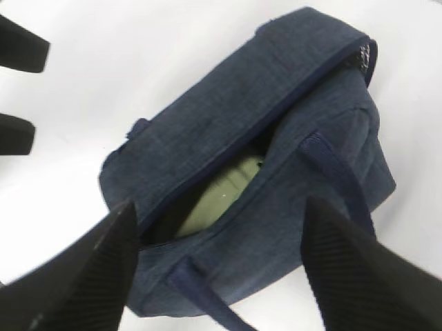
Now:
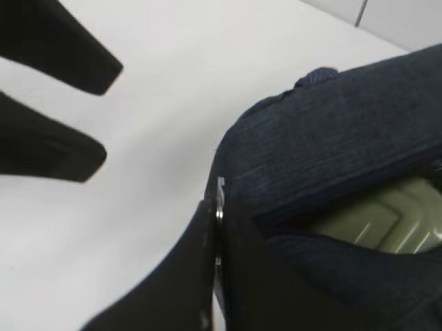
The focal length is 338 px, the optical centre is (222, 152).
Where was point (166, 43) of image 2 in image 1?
[116, 22]
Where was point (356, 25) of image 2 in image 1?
out of view
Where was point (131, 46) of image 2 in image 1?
[88, 33]
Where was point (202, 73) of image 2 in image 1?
[150, 50]
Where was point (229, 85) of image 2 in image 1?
[174, 59]
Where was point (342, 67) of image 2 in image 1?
[277, 14]
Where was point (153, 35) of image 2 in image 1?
[105, 16]
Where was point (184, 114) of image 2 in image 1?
[138, 96]
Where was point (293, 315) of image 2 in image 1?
on the gripper
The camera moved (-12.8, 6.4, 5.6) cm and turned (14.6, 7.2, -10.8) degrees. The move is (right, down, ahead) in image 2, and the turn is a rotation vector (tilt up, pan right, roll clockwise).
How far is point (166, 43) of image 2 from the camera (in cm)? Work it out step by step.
In image 1: (116, 22)
Lens distortion: small
Without the rotation = (116, 22) rotated by (-14.6, -7.2, 10.8) degrees = (95, 90)
Parallax in x = 95 − 166 = -71 px
Pixels from centre = 95 − 222 = -127 px
Depth = (focal length × move right − pixels from centre × move ahead) / parallax = (338 × (-12.8) − (-127) × 5.6) / (-71) = (-4326.4 − (-711.2)) / (-71) = -3615.2 / (-71) = 50.9 cm
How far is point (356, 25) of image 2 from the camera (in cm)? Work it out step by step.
In image 1: out of view, so can't triangulate
Estimated depth ≈ 54.9 cm
